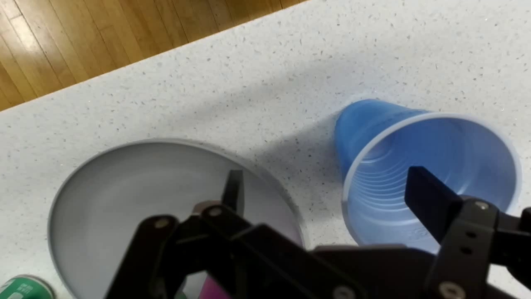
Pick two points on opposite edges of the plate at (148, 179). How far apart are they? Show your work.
True size ~ 23.7 cm
Edges: (48, 239), (272, 178)
Size in the image = sqrt((272 - 48)**2 + (239 - 178)**2) = 232 px
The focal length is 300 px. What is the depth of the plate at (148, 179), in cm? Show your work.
Distance = focal length * true size / size in the image = 300 * 23.7 / 232 = 30.6 cm
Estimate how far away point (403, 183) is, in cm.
23.6
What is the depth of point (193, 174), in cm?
28.9
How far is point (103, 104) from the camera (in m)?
0.273
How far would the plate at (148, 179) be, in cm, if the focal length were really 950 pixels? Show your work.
Distance = focal length * true size / size in the image = 950 * 23.7 / 232 = 97.0 cm
